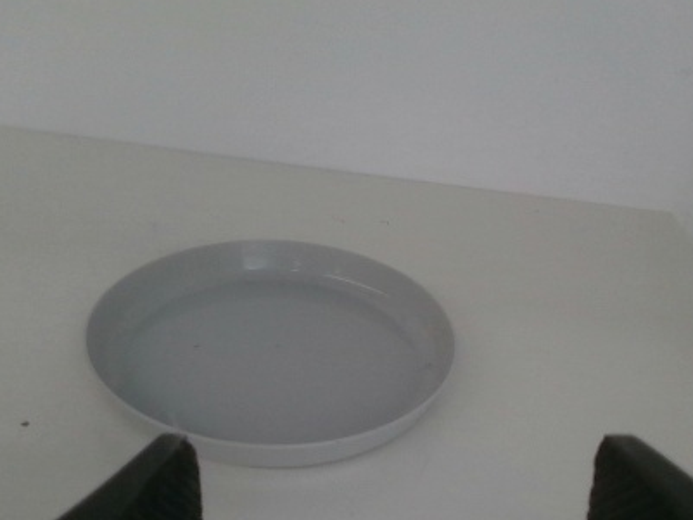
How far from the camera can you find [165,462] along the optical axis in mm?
101

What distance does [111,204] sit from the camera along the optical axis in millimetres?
549

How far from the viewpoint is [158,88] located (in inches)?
25.00

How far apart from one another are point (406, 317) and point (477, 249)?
0.117 m

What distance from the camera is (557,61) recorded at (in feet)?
1.932

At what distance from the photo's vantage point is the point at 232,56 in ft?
2.018

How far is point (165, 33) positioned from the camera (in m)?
0.614

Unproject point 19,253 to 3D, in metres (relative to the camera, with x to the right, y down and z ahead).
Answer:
(-0.197, -0.004, 0.477)

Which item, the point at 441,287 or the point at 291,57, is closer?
the point at 441,287

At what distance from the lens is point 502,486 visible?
13.51 inches

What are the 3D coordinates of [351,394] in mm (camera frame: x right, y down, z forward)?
(3, 67, 389)

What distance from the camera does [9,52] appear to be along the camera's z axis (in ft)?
2.087

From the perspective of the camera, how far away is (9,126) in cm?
65.2

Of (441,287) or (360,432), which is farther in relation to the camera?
(441,287)

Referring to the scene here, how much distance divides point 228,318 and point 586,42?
1.124 feet

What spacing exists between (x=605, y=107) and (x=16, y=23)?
0.463 m

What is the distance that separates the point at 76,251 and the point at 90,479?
19.6 cm

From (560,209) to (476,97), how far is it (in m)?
0.111

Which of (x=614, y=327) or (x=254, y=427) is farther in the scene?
(x=614, y=327)

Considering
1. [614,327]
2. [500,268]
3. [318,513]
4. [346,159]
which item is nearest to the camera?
[318,513]

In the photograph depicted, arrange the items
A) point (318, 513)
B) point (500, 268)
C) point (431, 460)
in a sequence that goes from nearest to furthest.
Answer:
point (318, 513) → point (431, 460) → point (500, 268)

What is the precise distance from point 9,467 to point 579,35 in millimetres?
473

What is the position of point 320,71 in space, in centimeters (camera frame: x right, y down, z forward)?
(-2.0, -14.6, 61.3)
